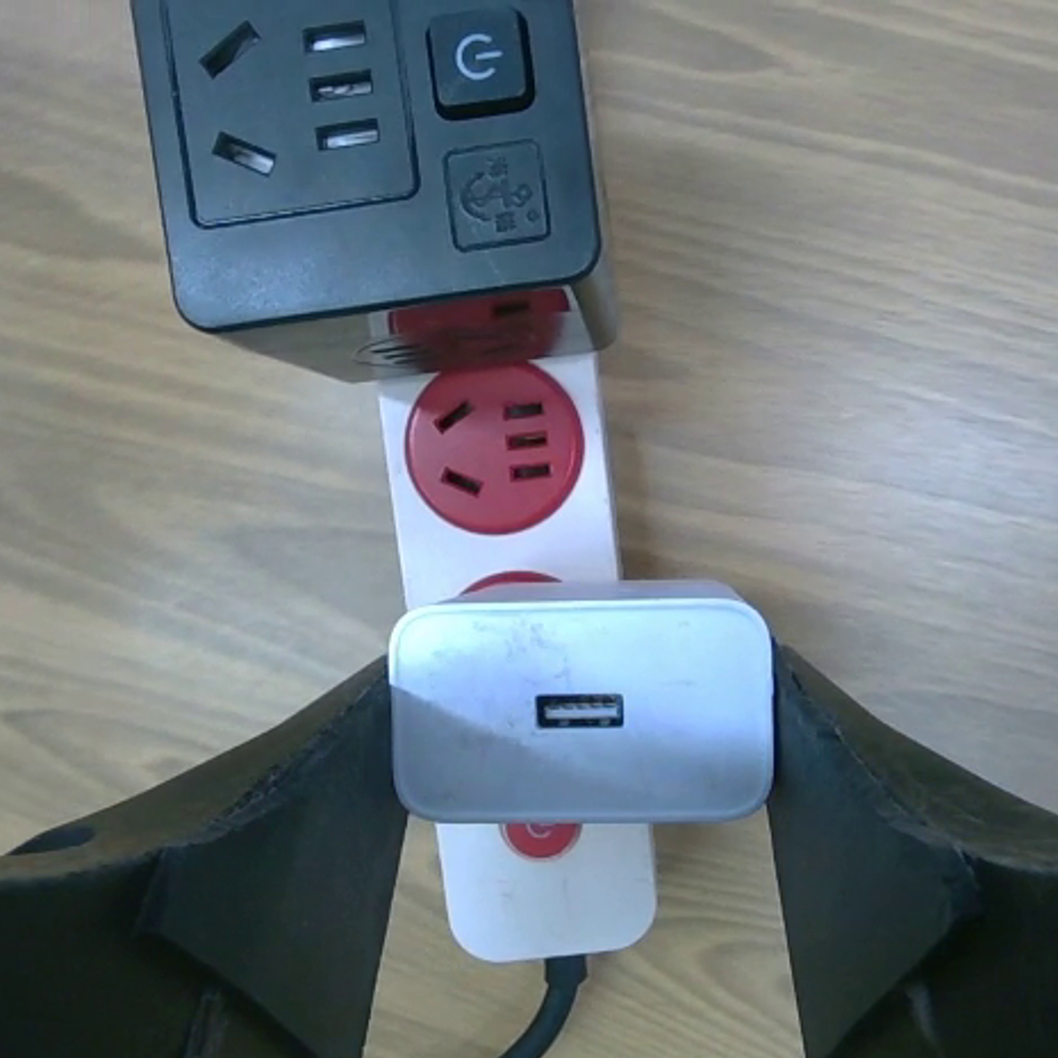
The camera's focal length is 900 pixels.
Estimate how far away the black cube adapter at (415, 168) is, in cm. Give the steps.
True size ≈ 5.8 cm
Opposite edges: (163, 200), (592, 146)
Apparent size = √((592 − 163)² + (200 − 146)²) = 432 px
Distance from the camera = focal length × true size ÷ apparent size = 900 × 5.8 ÷ 432 = 12.1 cm
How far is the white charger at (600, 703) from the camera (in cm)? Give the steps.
True size ≈ 5.3 cm
Opposite edges: (394, 703), (772, 703)
Apparent size = 772 − 394 = 378 px
Distance from the camera = focal length × true size ÷ apparent size = 900 × 5.3 ÷ 378 = 12.6 cm
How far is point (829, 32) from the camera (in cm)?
20.1
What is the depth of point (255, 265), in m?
0.12
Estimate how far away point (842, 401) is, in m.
0.21
